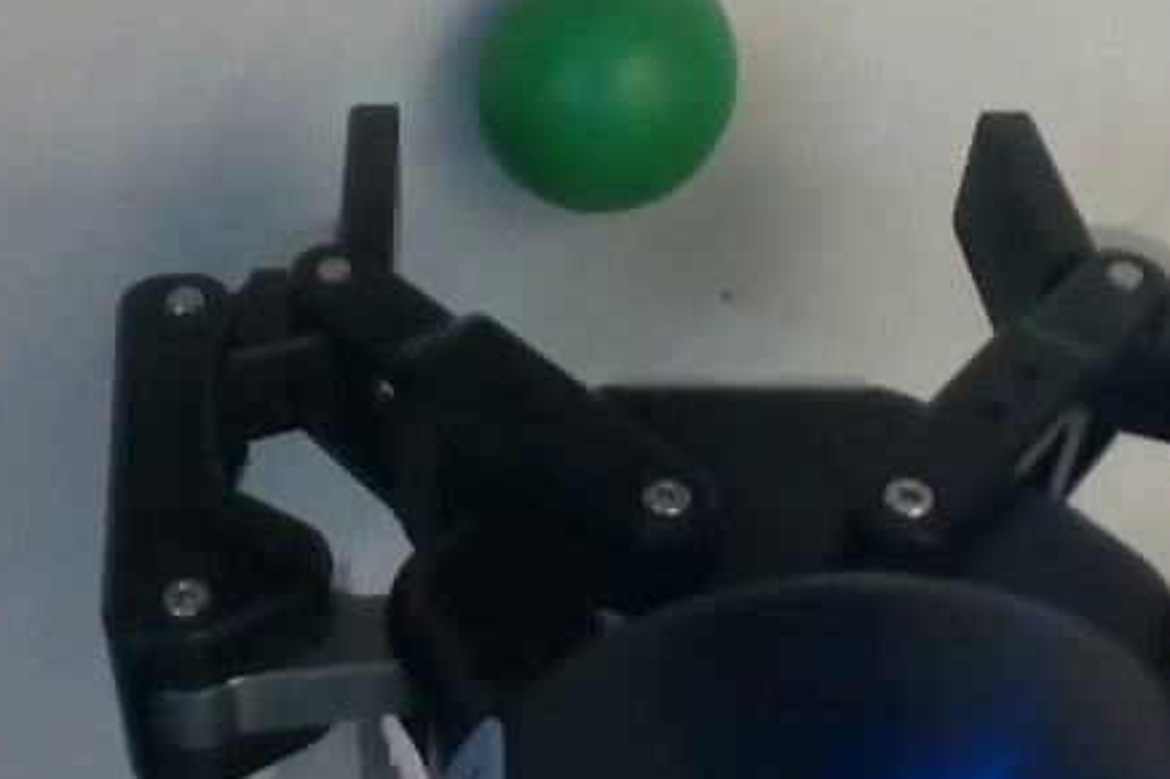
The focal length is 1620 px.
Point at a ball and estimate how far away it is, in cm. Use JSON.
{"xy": [606, 62], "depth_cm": 24.8}
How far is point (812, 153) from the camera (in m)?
0.30
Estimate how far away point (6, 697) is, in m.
0.36
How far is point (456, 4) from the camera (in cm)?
27.8
